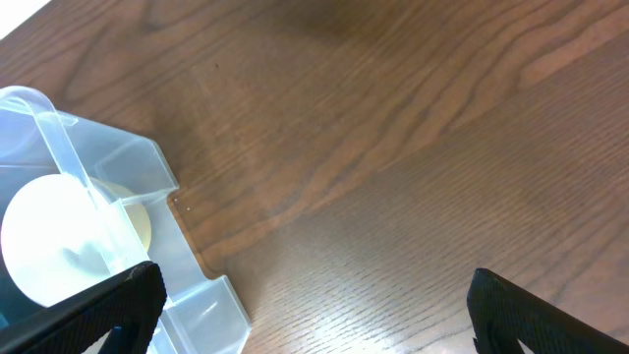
hand lateral shift for the container near (53,143): left: 6.7 inches
tool tip to the container near (53,143) along axis: 4.9 inches
